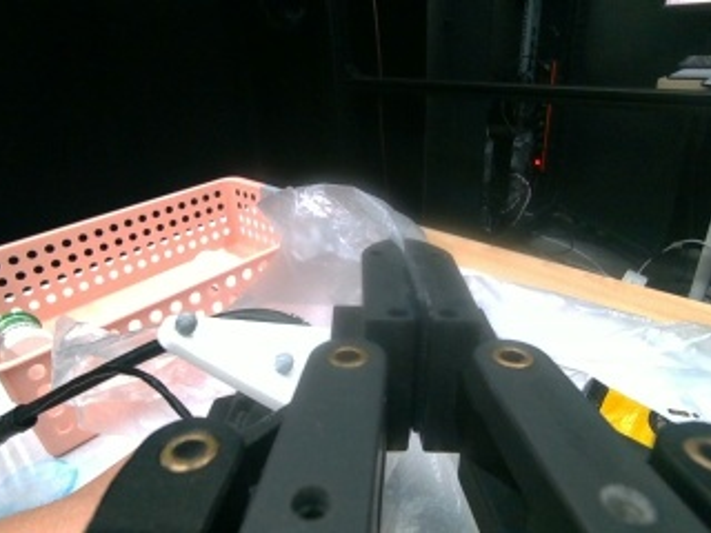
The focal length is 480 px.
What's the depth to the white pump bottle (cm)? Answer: No white pump bottle in view.
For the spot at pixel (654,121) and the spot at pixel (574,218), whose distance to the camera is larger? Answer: The spot at pixel (574,218).
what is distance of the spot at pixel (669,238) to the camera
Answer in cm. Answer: Around 160 cm.
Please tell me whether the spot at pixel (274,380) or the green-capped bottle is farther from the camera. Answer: The green-capped bottle.
